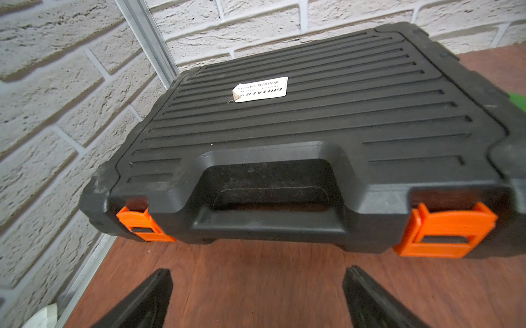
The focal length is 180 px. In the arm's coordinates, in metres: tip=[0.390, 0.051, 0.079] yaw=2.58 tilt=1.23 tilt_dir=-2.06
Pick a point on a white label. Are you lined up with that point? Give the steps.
White label: at (261, 89)
Going straight down, the gripper lands at: (278, 298)
Error right in the image: about 0.004 m
Error up in the image: about 0.177 m
Image right, in the arm's axes = (cos(yaw), sin(yaw)) = (cos(2.58), sin(2.58)) = (-0.846, 0.533)
Image up, in the arm's axes = (-sin(yaw), cos(yaw)) = (-0.533, -0.846)
Move = error right * image right + error up * image up = 0.004 * (-0.846, 0.533) + 0.177 * (-0.533, -0.846) = (-0.098, -0.148) m
Goal = tip + move = (0.390, 0.051) + (-0.098, -0.148) = (0.292, -0.097) m
Length of the move = sqrt((-0.098)^2 + (-0.148)^2) = 0.178 m
Lined up (within 0.02 m)? 0.178 >= 0.02, so no
